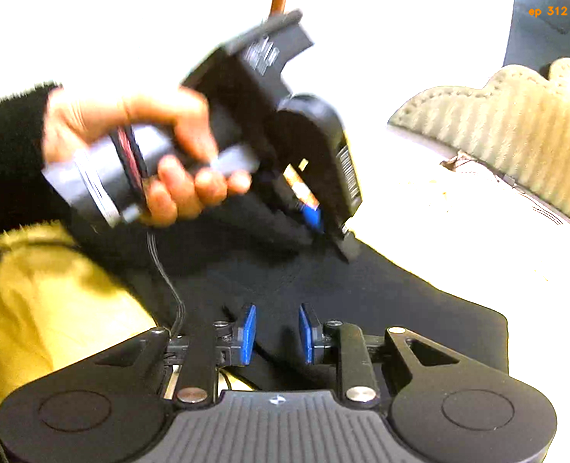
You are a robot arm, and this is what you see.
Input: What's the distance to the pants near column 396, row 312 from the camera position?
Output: about 237 millimeters
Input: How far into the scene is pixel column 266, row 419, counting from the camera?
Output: about 48 millimeters
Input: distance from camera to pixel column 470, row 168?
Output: about 965 millimeters
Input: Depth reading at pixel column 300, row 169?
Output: about 186 millimeters
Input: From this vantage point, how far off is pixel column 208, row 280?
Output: about 223 millimeters
